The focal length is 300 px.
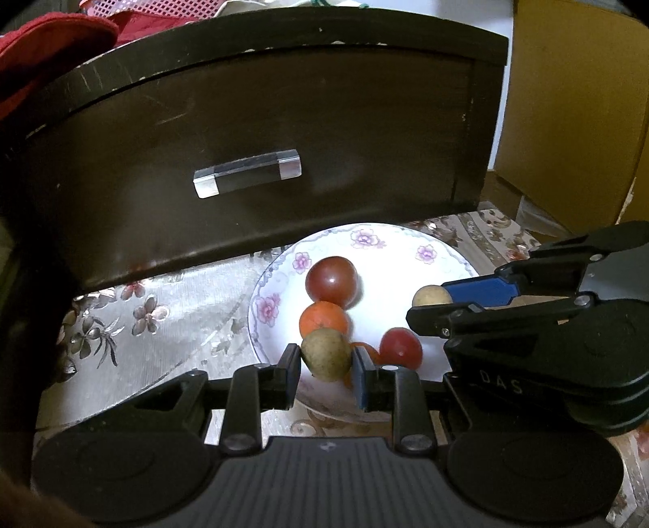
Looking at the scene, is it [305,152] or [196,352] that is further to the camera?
[305,152]

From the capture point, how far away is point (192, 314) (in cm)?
25.0

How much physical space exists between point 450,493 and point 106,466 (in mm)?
69

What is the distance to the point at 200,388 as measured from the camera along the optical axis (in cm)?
8.4

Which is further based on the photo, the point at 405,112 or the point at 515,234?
the point at 515,234

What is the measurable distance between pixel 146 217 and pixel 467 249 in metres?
0.321

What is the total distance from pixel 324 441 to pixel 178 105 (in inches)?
9.44

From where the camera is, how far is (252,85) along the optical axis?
0.192 m

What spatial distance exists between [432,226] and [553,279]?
19.9 centimetres

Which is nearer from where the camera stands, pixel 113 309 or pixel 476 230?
pixel 113 309

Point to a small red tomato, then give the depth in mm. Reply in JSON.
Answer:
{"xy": [401, 348], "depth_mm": 188}

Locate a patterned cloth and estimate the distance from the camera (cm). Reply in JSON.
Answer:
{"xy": [162, 308], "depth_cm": 25.4}

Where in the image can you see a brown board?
(575,113)

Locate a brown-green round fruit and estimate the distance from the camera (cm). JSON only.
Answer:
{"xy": [325, 353], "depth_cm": 14.2}

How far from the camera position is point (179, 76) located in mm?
168

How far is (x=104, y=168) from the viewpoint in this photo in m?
0.193

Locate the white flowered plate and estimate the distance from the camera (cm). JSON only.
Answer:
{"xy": [405, 252], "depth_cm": 26.5}

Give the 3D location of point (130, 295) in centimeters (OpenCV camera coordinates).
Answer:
(-20.1, 1.4, 26.1)

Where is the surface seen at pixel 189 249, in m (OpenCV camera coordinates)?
(-0.137, -0.031, 0.279)

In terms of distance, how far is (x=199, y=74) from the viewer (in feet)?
0.565

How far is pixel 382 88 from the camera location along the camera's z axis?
0.220 metres

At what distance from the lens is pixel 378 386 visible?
0.341ft
